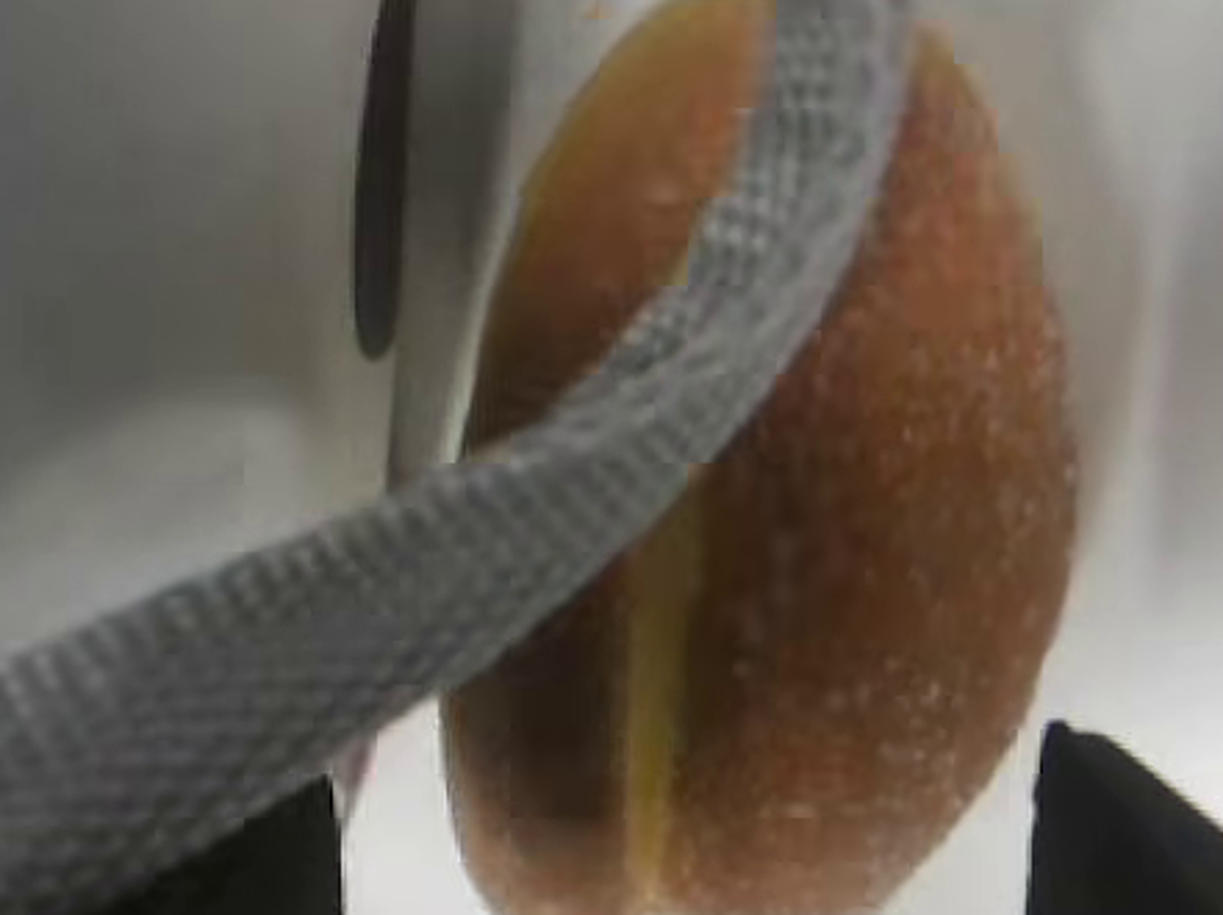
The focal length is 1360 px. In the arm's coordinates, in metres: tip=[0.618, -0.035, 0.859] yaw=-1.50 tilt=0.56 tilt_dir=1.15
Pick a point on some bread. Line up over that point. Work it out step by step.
Bread: at (855, 486)
Spot straight below the gripper: (765, 769)
Error right in the image ≈ 0.006 m
Error up in the image ≈ 0.029 m
Image right, in the arm's axes = (cos(yaw), sin(yaw)) = (cos(-1.50), sin(-1.50)) = (0.071, -0.997)
Image up, in the arm's axes = (-sin(yaw), cos(yaw)) = (0.997, 0.071)
Move = error right · image right + error up · image up = 0.006 · (0.071, -0.997) + 0.029 · (0.997, 0.071) = (0.029, -0.004) m
Goal = tip + move = (0.618, -0.035) + (0.029, -0.004) = (0.647, -0.039) m
Distance to move = √(0.029² + (-0.004)²) = 0.029 m
Lined up to begin with (within 0.02 m)? 0.029 ≥ 0.02, so no
